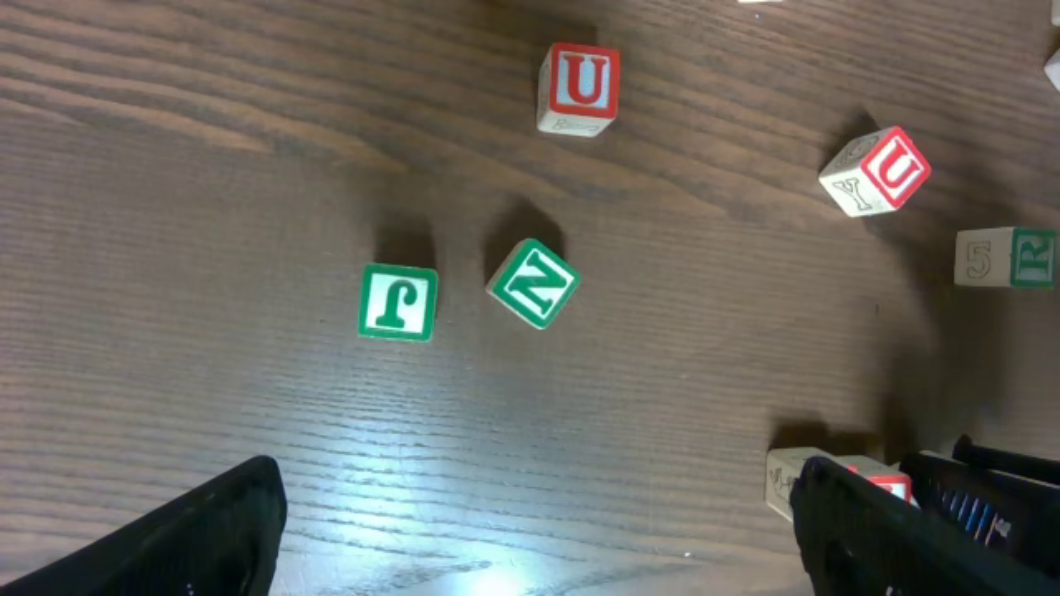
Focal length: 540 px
### If the block located at x=878, y=171 were shoved to the right across the picture, would it head toward the middle or the edge?
Options: the middle | the edge
the edge

### The arm must reach the block located at x=878, y=171, starting from the green-printed cube located at x=535, y=280; which direction across the image is that, right or left?
Options: right | left
right

